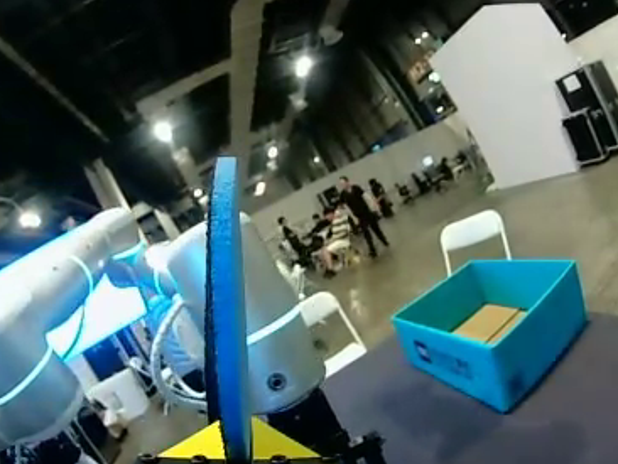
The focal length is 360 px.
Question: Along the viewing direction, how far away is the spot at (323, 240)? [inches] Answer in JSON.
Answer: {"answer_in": 267.5}

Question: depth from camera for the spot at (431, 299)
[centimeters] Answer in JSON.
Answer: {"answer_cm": 86.5}

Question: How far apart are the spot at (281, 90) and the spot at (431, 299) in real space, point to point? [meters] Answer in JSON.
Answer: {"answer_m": 7.169}

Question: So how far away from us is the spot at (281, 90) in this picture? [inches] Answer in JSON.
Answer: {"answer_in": 284.3}

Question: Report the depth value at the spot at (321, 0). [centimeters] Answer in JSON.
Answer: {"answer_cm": 554.4}

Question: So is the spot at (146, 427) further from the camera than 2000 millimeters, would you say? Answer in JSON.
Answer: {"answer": true}

